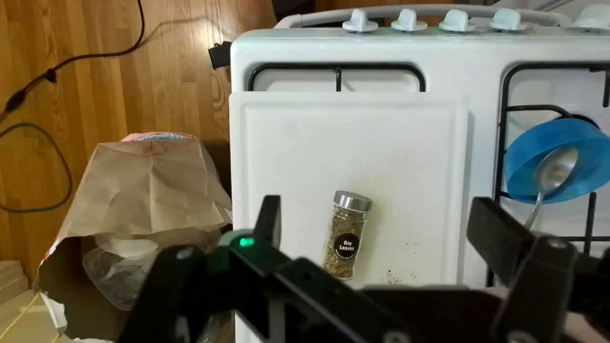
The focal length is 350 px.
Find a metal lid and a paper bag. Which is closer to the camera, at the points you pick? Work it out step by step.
Metal lid: at (350, 200), depth ~ 39.2 cm
Paper bag: at (151, 192), depth ~ 60.2 cm
Comparison: 39.2 < 60.2
Answer: metal lid
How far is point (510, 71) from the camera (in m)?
0.458
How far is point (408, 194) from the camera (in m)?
0.438
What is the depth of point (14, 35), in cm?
128.7
